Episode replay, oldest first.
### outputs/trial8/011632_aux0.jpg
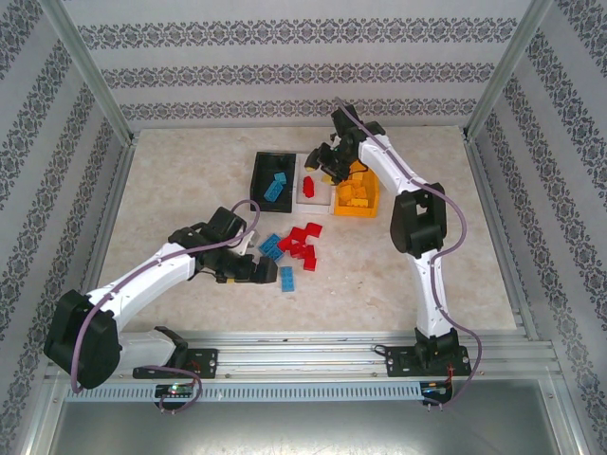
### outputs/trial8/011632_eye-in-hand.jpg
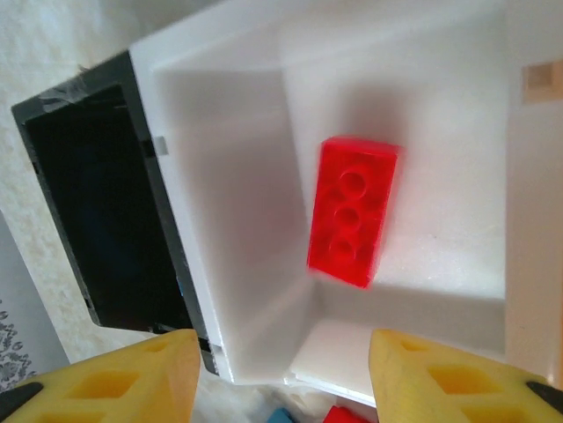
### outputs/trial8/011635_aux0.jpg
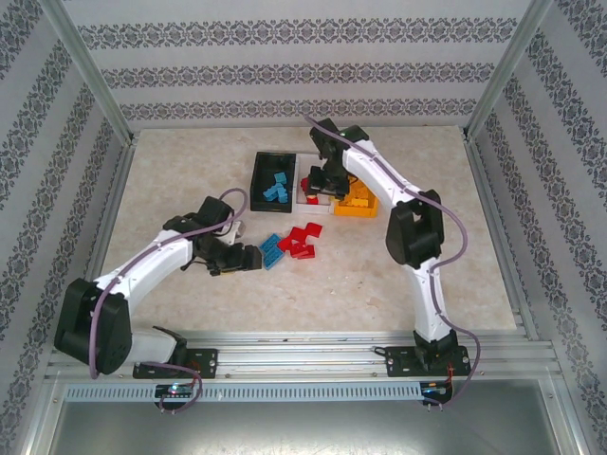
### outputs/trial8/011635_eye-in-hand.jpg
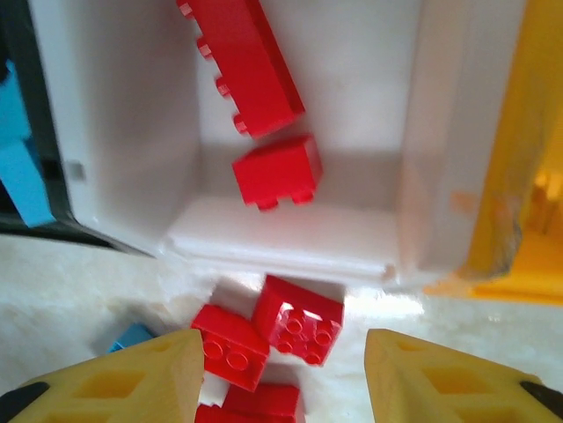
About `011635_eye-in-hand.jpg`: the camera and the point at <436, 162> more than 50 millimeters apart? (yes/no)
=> Yes
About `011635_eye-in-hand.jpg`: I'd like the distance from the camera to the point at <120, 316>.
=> 238 millimeters
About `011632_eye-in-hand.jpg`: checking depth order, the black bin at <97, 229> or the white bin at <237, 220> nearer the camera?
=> The white bin
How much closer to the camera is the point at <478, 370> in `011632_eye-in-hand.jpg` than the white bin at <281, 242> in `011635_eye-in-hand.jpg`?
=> 74 millimeters
